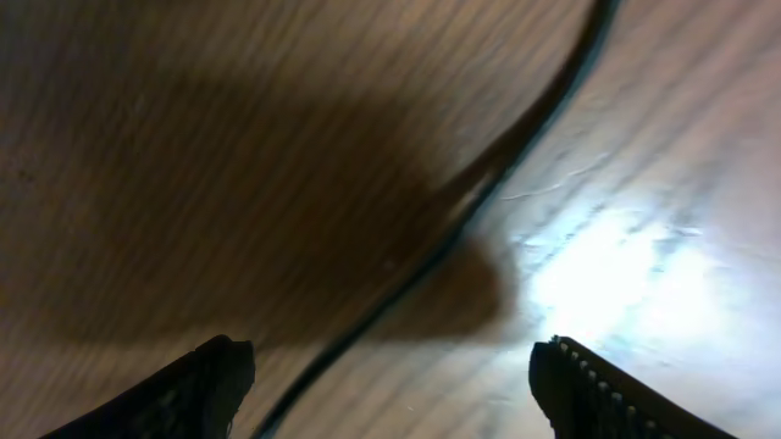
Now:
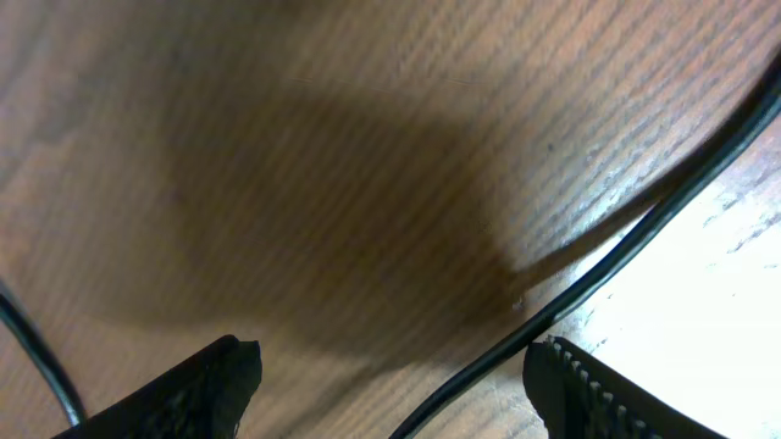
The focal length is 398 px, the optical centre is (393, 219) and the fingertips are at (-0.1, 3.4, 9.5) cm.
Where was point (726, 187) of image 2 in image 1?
[557, 139]
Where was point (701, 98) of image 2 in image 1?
[528, 60]
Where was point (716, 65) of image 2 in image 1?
[537, 30]
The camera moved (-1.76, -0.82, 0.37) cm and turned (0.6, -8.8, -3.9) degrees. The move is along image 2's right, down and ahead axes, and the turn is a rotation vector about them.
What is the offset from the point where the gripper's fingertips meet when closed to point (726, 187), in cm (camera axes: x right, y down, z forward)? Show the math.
Match in image 1: (557, 139)
Lens distortion: small
Without the rotation = (557, 139) rotated by (-0.6, 8.8, 3.9) degrees = (639, 151)
Parallax in x = 639 - 726 = -87 px
Pixels from centre = 639 - 393 = 246 px
Depth = (focal length * move right - pixels from centre * move ahead) / parallax = (398 * (-1.76) - 246 * 0.37) / (-87) = (-700.48 - 91.02) / (-87) = -791.5 / (-87) = 9.1 cm
Right of the camera = (x - centre x) * depth / focal length = (726 - 393) * 9.1 / 398 = 7.6 cm
Down from the camera = (y - centre y) * depth / focal length = (187 - 219) * 9.1 / 398 = -0.7 cm
From the fingertips = (right, down, depth) - fingertips = (7.6, -0.7, 9.1) - (-0.1, 3.4, 9.5) = (7.7, -4.1, -0.4) cm
Between the fingers? no
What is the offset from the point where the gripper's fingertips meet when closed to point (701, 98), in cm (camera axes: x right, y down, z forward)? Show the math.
Match in image 1: (528, 60)
Lens distortion: small
Without the rotation = (528, 60) rotated by (-0.6, 8.8, 3.9) degrees = (611, 66)
Parallax in x = 611 - 701 = -90 px
Pixels from centre = 611 - 393 = 218 px
Depth = (focal length * move right - pixels from centre * move ahead) / parallax = (398 * (-1.76) - 218 * 0.37) / (-90) = (-700.48 - 80.66) / (-90) = -781.14 / (-90) = 8.7 cm
Right of the camera = (x - centre x) * depth / focal length = (701 - 393) * 8.7 / 398 = 6.7 cm
Down from the camera = (y - centre y) * depth / focal length = (98 - 219) * 8.7 / 398 = -2.6 cm
From the fingertips = (right, down, depth) - fingertips = (6.7, -2.6, 8.7) - (-0.1, 3.4, 9.5) = (6.8, -6.0, -0.8) cm
Between the fingers? no
